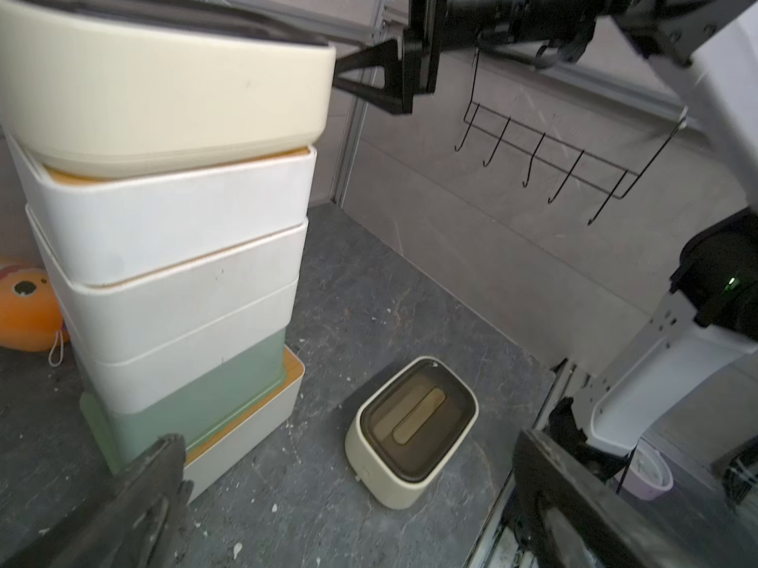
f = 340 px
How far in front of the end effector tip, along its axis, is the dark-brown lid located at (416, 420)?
For the fingertips to be even with the dark-brown lid located at (416, 420), the arm must advance 265 millimeters.
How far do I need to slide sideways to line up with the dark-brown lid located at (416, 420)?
Lining my fingers up with the dark-brown lid located at (416, 420) takes a sideways move of 88 millimeters to the right.
